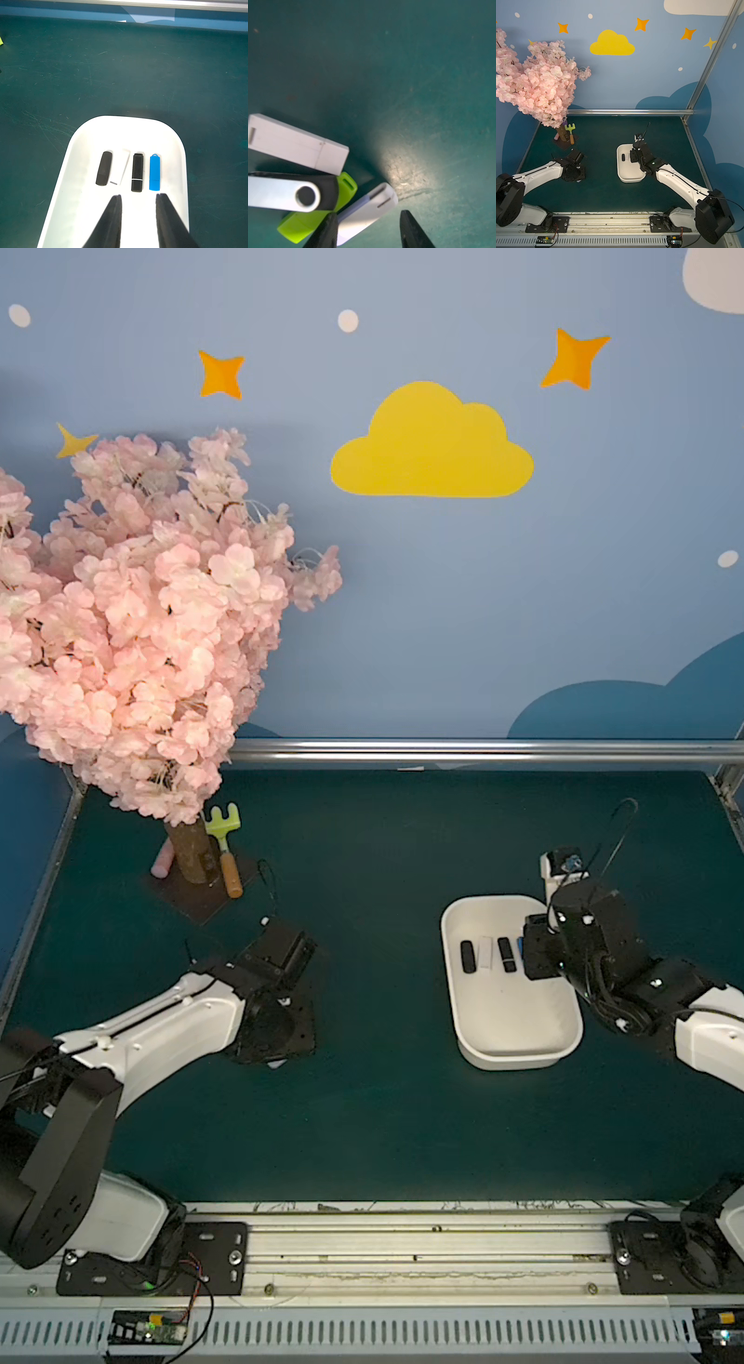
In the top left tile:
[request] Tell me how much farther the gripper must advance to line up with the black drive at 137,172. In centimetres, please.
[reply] 13 centimetres
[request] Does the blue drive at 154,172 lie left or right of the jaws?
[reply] Right
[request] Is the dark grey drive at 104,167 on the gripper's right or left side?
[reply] Left
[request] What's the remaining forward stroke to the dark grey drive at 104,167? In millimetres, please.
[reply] 130 millimetres
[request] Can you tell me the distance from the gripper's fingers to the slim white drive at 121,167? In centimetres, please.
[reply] 16 centimetres
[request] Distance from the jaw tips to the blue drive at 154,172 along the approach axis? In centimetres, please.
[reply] 13 centimetres
